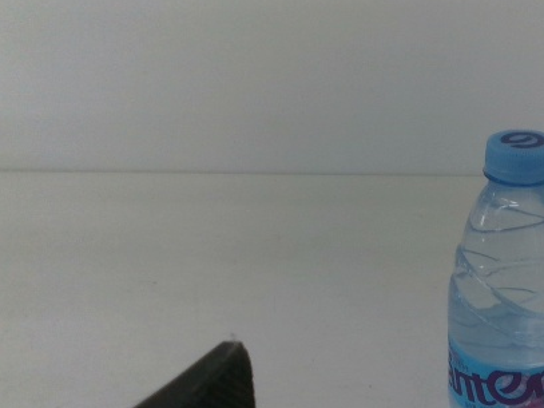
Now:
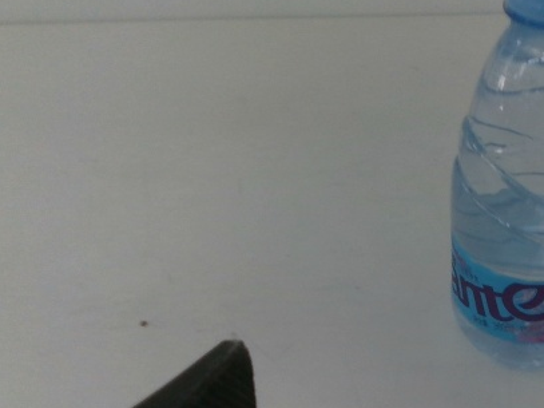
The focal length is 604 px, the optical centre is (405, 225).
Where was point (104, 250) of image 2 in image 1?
[158, 353]
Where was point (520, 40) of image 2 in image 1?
[495, 193]
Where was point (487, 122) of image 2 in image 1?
[473, 250]
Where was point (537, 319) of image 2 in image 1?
[515, 402]
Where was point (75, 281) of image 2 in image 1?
[134, 377]
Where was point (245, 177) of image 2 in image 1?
[276, 297]
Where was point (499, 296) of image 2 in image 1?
[484, 382]
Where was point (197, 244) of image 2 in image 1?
hidden
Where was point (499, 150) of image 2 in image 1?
[482, 269]
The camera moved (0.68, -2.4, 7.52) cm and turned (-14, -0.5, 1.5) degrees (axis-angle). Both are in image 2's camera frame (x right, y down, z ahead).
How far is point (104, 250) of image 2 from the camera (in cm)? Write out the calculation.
Same point in image 1: (158, 353)
Lens distortion: small
Without the rotation = (158, 353) rotated by (14, 0.5, -1.5) degrees = (171, 210)
Disparity in x = 171 - 104 = 67 px
Pixels from centre = 171 - 405 = -234 px
Depth = (focal length * move right - pixels from centre * move ahead) / disparity = (604 * 0.68 - (-234) * 7.52) / 67 = (410.72 - (-1759.68)) / 67 = 2170.4 / 67 = 32.4 cm
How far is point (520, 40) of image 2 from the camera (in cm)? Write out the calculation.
Same point in image 1: (495, 193)
Lens distortion: small
Without the rotation = (495, 193) rotated by (14, 0.5, -1.5) degrees = (502, 37)
Disparity in x = 502 - 520 = -18 px
Pixels from centre = 502 - 405 = 97 px
Depth = (focal length * move right - pixels from centre * move ahead) / disparity = (604 * 0.68 - 97 * 7.52) / (-18) = (410.72 - 729.44) / (-18) = -318.72 / (-18) = 17.7 cm
